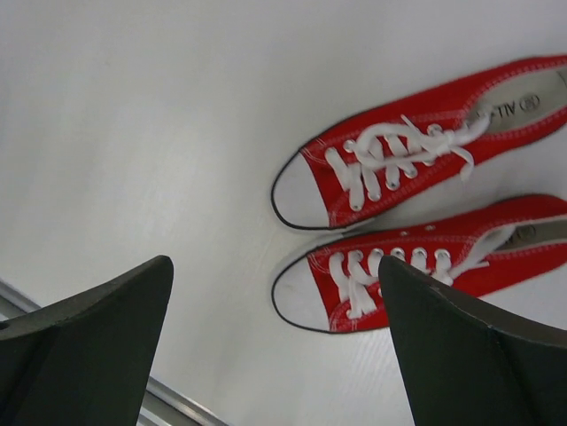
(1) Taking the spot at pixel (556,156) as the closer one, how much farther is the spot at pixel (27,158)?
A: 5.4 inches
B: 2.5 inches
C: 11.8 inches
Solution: A
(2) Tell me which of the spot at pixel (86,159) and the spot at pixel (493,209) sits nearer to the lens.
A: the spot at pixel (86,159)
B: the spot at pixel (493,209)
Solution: B
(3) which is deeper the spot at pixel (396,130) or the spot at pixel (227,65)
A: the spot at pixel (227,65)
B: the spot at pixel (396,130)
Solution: A
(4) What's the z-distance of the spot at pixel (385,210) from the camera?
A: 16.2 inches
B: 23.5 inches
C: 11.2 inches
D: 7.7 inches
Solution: C
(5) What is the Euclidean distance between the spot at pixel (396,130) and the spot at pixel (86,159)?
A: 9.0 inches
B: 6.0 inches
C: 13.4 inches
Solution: C
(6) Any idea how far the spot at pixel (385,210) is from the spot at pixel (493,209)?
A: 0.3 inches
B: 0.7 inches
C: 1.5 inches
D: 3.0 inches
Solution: D
